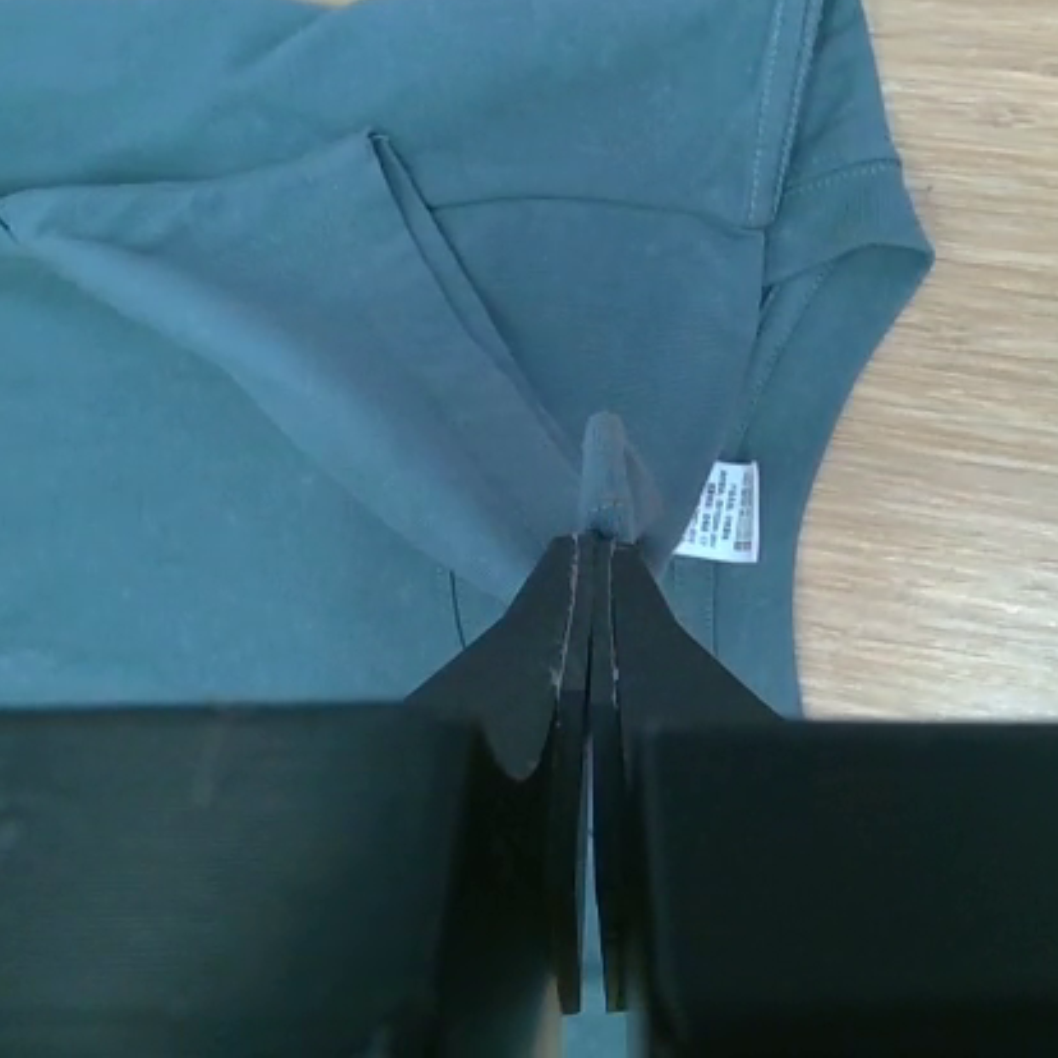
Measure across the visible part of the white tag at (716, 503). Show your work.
Physical size ≈ 2.5 cm
Edge pixels: (716, 463), (716, 560)
Apparent size = 560 - 463 = 97 px
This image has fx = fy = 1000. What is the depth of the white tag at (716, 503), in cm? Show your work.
Depth = focal length × physical size / apparent size = 1000 × 2.5 / 97 = 25.8 cm
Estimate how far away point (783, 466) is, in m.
0.266
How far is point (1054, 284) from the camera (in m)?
0.258
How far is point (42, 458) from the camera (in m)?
0.308
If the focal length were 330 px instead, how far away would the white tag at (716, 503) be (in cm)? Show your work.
Depth = focal length × physical size / apparent size = 330 × 2.5 / 97 = 8.5 cm
